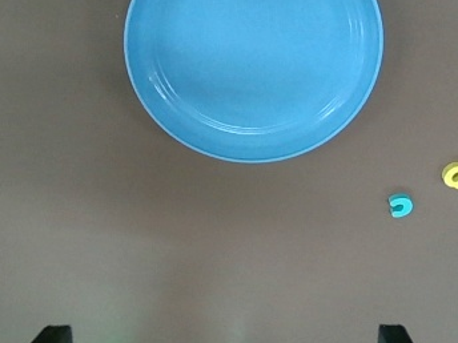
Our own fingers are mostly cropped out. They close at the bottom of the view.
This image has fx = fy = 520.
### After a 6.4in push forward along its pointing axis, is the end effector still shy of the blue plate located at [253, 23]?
Yep.

